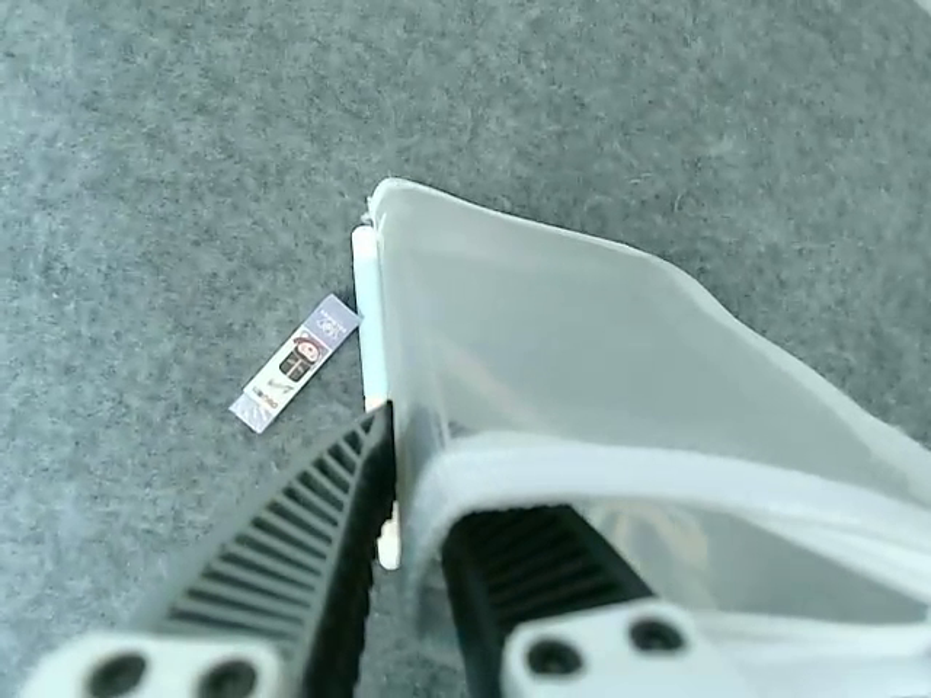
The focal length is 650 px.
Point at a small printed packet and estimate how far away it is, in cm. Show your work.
Location: (330, 323)
Edges: (243, 420), (345, 307)
Span in the image = √((345 − 243)² + (420 − 307)²) = 152 px
True span ≈ 6.0 cm
Depth = focal length × true span / span in the image = 650 × 6.0 / 152 = 25.7 cm
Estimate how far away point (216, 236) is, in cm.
25.6
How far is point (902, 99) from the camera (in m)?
0.311
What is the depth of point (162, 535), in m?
0.252
